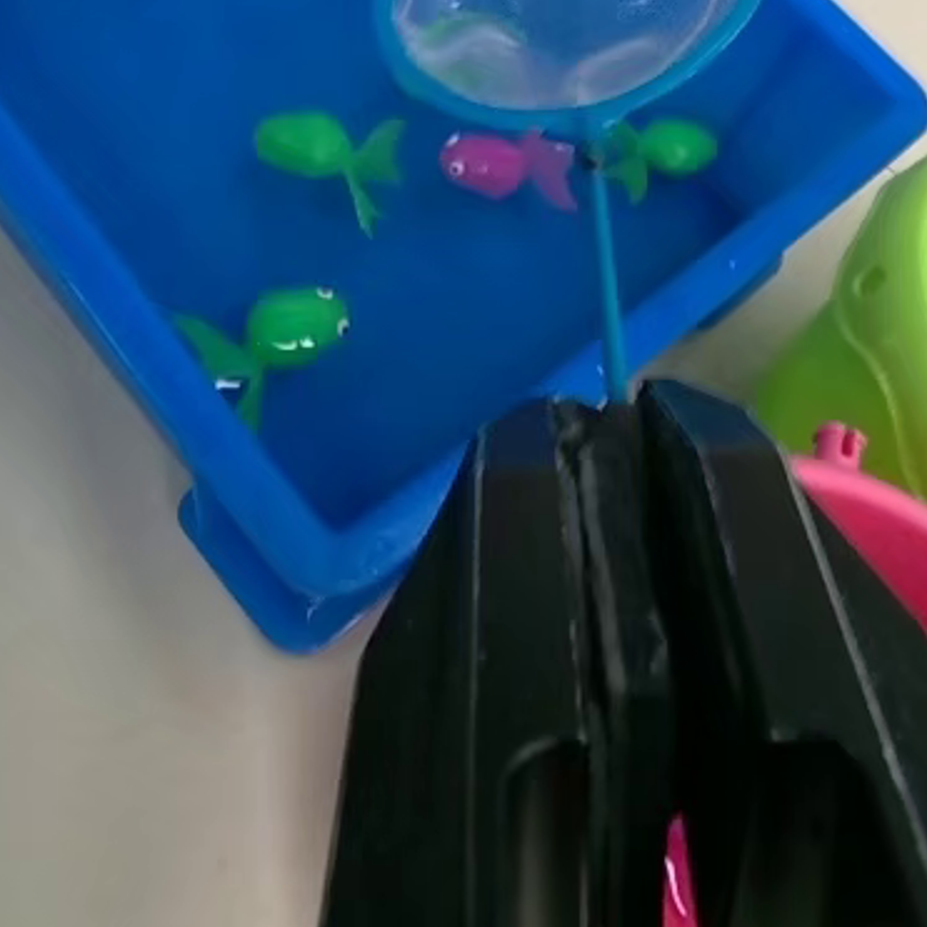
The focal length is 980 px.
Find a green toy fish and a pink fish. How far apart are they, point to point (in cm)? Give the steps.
Green toy fish: pixel (673, 146), depth ≈ 27.3 cm
Pink fish: pixel (483, 163), depth ≈ 25.2 cm
Difference across the image ≈ 5.2 cm
Depth difference = 27.3 - 25.2 = 2.1 cm
Distance = √(difference across the image² + depth difference²) = √(5.2² + 2.1²) = 5.6 cm
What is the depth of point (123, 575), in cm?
20.6
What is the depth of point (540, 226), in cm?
26.2
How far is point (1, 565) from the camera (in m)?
0.202
